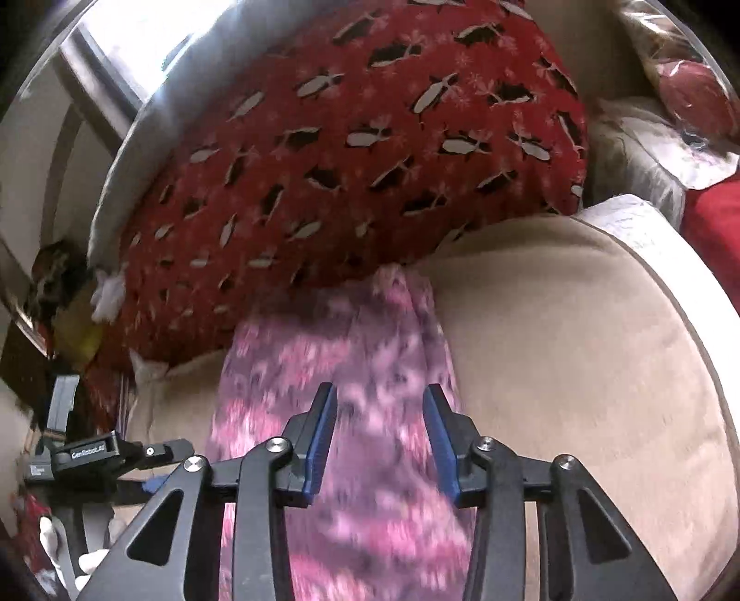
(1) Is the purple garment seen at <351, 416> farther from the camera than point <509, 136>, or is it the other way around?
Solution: point <509, 136>
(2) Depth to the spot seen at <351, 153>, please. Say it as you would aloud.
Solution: two hundred fifty-seven millimetres
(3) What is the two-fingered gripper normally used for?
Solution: Grasping and holding objects
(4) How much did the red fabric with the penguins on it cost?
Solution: Can't tell from the photo.
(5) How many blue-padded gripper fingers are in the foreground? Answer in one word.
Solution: Two
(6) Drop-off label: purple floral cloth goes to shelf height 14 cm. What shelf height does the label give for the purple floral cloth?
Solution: 14 cm
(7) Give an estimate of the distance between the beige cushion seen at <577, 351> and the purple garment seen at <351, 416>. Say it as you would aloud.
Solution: one hundred forty-six millimetres
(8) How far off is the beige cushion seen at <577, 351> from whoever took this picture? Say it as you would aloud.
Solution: one hundred thirty-six millimetres
